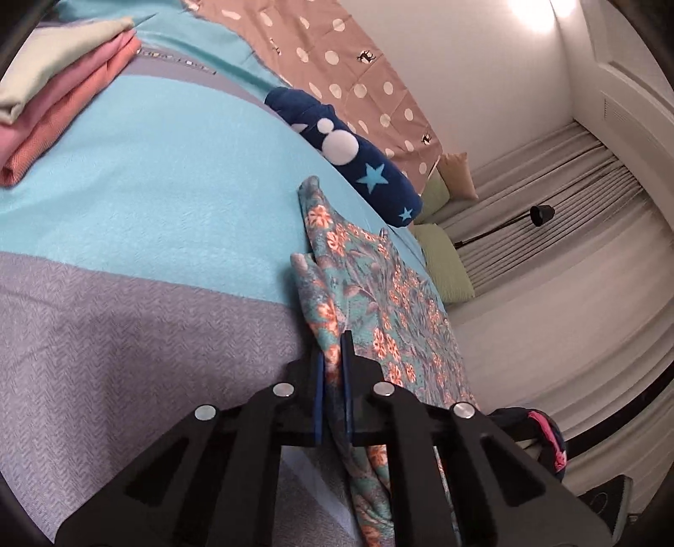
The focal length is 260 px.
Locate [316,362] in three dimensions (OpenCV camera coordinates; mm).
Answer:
(-7, 35, 98)

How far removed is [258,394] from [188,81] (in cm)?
31.1

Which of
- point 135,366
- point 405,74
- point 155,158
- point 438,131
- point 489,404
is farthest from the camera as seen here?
point 438,131

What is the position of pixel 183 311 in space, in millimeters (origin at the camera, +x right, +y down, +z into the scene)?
(-59, 15, 89)

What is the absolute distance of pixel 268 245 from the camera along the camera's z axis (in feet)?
0.460

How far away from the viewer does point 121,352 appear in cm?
6.4

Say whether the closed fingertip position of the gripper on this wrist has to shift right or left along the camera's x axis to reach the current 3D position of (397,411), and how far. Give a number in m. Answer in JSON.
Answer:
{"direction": "right", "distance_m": 0.019}

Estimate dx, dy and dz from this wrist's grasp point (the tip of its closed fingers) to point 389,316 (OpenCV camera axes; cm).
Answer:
(4.4, -0.1, 6.8)

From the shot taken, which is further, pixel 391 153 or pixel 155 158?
pixel 391 153

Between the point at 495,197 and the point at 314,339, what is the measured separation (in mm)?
1888

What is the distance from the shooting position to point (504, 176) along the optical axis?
1.519 metres

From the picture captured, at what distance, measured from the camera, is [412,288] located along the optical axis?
329mm

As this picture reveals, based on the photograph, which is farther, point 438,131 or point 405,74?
point 438,131

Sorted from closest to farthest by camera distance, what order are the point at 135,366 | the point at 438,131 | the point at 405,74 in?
the point at 135,366 < the point at 405,74 < the point at 438,131

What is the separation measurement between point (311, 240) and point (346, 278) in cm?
3.4

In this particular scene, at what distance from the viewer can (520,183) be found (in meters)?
1.413

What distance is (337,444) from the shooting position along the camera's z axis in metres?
0.095

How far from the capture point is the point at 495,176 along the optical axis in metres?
1.572

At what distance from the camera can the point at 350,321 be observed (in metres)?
0.141

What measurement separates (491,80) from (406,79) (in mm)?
616

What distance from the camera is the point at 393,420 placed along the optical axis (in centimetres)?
6.4

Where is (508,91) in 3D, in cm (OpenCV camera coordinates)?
(114.4, -120.4, 108.9)

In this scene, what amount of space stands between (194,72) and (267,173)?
0.215 m

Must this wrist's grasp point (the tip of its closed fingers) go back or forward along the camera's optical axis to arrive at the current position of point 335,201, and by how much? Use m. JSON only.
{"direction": "forward", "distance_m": 0.129}

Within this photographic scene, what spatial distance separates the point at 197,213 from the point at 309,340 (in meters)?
0.087

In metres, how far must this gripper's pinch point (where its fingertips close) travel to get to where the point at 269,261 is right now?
0.053

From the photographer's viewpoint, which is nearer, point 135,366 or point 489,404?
point 135,366
